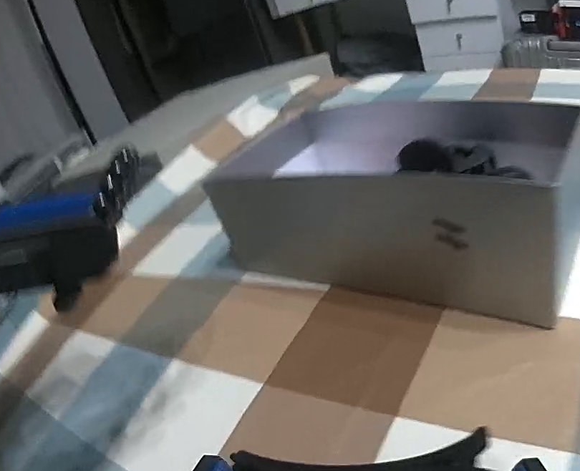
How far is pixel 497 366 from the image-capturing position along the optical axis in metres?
0.144

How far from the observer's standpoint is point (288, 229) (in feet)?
0.714

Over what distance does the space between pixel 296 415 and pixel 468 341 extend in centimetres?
7.4

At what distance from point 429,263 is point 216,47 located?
2.175 m

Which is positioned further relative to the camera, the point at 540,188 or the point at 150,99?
the point at 150,99

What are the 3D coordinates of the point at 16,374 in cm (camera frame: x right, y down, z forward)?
(-22.3, 9.1, 29.2)

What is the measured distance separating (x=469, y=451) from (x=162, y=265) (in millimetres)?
262

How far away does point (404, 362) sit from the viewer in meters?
0.163

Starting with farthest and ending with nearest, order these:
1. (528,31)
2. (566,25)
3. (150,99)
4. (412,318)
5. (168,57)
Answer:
(150,99)
(168,57)
(528,31)
(566,25)
(412,318)

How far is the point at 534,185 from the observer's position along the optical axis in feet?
0.408

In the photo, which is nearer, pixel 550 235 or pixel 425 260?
pixel 550 235

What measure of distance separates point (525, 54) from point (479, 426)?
55.23 inches

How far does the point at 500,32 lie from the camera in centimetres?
138.5

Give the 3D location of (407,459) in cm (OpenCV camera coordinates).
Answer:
(3.7, 7.1, 12.4)

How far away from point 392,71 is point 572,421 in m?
1.959

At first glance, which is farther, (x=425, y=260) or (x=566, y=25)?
(x=566, y=25)

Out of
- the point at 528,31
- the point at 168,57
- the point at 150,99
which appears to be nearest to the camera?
the point at 528,31

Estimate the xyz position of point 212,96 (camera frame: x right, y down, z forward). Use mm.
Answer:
(-133, -232, 702)

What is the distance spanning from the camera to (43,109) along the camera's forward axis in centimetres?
293.7

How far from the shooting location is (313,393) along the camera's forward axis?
0.550 ft

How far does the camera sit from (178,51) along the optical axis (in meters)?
2.207

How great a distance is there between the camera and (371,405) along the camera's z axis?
5.96 inches

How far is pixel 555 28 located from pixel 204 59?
1626mm
